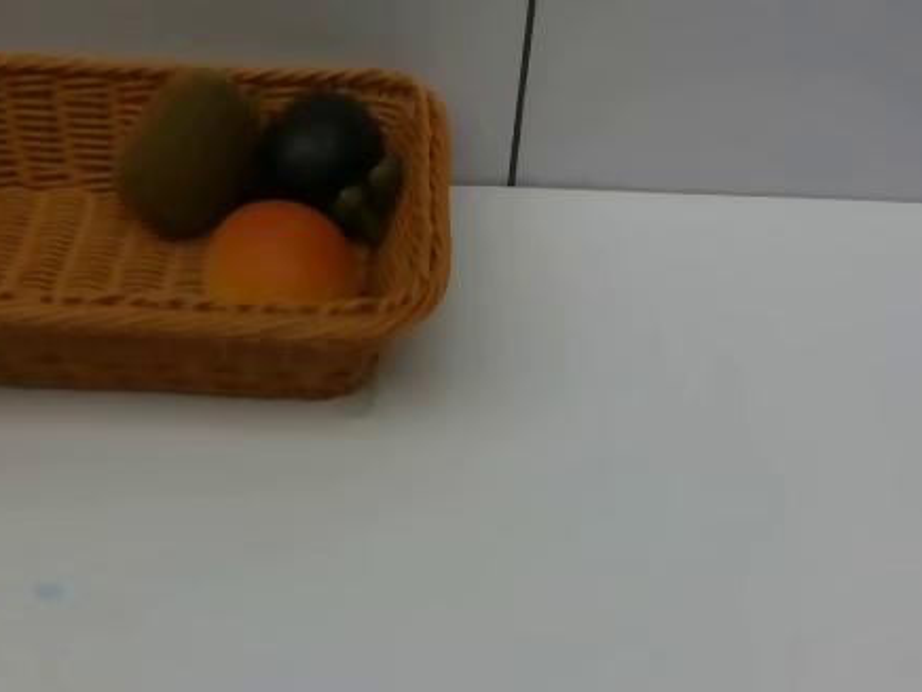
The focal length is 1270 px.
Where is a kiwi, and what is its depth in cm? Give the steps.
Location: (189, 159)
Opposite edges: (155, 230), (230, 79)
Apparent size = sqrt((230 - 155)^2 + (230 - 79)^2) = 169 px
True size ≈ 8.7 cm
Depth = focal length * true size / apparent size = 1270 * 8.7 / 169 = 65.4 cm
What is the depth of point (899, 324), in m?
0.653
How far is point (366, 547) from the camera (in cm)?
54.5
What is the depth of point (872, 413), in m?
0.607
